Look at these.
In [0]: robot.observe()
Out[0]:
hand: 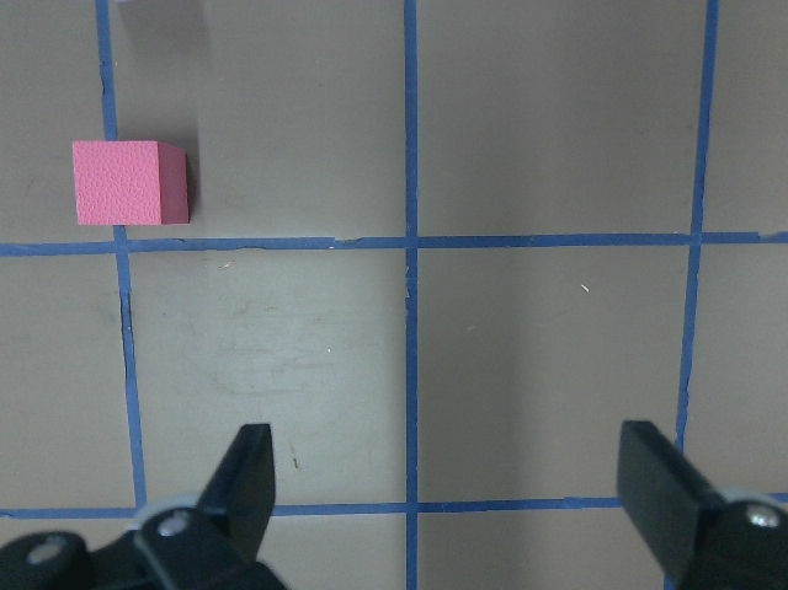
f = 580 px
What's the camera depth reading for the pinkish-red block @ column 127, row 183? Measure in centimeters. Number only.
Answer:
40.9
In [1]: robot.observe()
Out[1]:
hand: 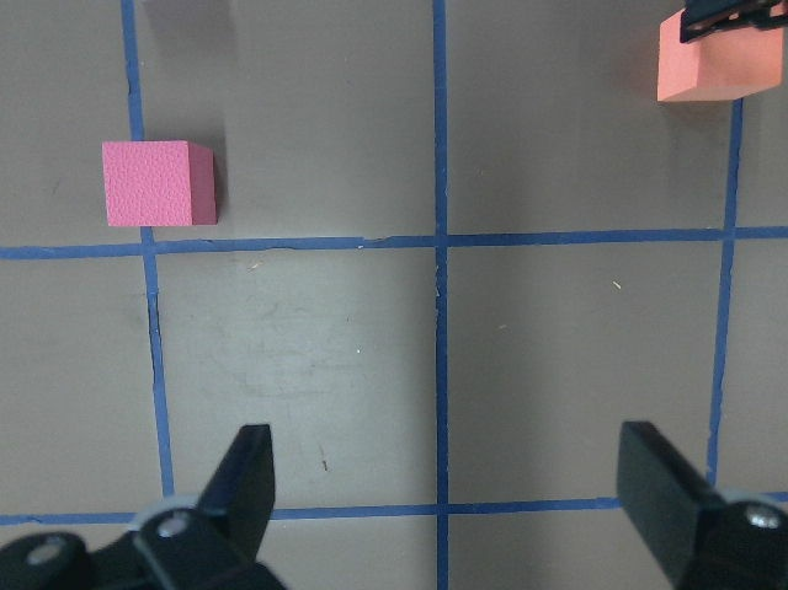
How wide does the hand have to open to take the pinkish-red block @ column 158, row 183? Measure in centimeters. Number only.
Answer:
7.8
